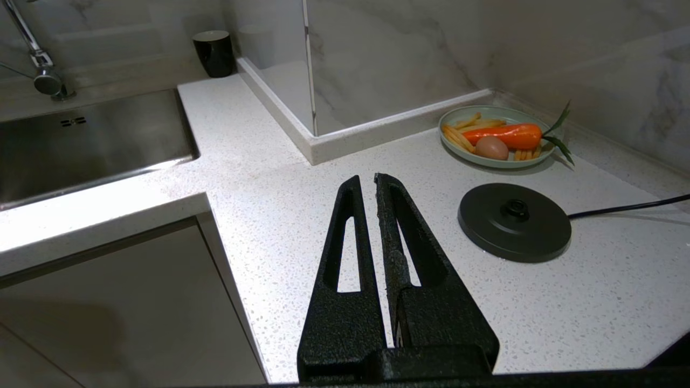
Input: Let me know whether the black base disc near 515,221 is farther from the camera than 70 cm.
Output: no
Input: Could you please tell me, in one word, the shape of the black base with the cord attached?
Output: Round
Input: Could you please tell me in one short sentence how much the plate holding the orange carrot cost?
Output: I can't tell the plate's price from the photo.
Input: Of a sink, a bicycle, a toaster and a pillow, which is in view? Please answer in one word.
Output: Sink
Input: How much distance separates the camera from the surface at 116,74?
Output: approximately 86.8 cm
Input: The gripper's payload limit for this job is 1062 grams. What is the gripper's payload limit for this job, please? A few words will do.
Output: 1062 grams
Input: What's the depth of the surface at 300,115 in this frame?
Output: approximately 59.6 cm
